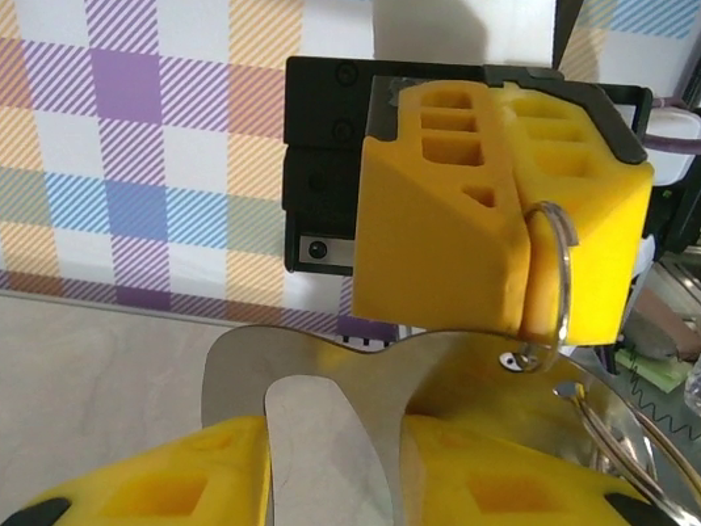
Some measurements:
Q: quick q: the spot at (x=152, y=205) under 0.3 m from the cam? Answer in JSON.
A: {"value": false}
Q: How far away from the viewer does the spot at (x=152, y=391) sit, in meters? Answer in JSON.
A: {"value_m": 0.598}
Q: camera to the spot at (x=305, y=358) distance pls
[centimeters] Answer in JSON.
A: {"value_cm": 11.0}
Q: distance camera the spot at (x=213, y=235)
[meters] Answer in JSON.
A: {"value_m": 0.746}
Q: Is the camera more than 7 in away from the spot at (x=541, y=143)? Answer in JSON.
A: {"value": false}
